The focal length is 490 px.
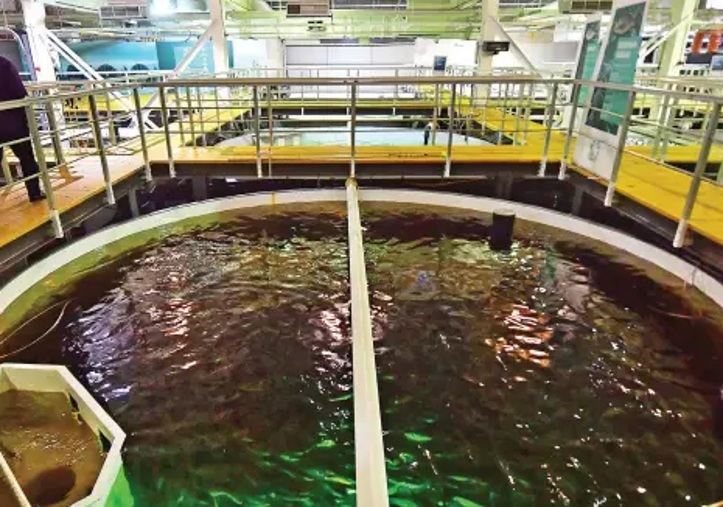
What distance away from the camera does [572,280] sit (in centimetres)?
321

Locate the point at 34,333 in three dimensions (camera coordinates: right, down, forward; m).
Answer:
(-1.74, 0.43, 2.65)

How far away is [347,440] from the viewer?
1.95m

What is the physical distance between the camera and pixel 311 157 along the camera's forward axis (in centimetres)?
480

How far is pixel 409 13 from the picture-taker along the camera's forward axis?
481 inches

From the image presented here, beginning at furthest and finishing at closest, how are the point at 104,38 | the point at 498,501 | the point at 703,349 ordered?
the point at 104,38, the point at 703,349, the point at 498,501

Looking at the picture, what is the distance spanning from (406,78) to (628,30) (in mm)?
1777

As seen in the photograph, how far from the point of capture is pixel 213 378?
91.0 inches

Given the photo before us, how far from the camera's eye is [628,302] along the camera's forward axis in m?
2.91

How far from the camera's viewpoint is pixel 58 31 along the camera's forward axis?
8719 millimetres

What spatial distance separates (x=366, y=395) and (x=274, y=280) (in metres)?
1.53

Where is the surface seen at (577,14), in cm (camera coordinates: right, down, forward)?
(460, -504, 1045)

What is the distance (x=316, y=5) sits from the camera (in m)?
8.17

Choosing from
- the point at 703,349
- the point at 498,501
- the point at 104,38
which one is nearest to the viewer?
the point at 498,501

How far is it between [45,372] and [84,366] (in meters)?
0.19

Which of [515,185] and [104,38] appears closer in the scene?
[515,185]

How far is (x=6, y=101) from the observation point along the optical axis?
9.69ft

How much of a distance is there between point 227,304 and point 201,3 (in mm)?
10107

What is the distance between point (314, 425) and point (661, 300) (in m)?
2.24

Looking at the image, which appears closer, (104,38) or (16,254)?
(16,254)

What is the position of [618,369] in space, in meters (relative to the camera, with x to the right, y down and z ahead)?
(1.24, 0.56, 2.30)

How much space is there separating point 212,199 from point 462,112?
551 centimetres

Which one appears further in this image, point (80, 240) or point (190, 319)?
point (80, 240)
